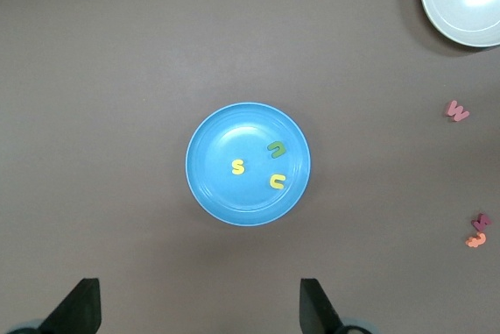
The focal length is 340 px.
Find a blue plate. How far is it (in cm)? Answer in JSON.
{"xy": [248, 166], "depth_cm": 55.3}
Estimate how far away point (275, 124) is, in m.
0.541
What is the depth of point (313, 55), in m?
0.540
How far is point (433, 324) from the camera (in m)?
0.585
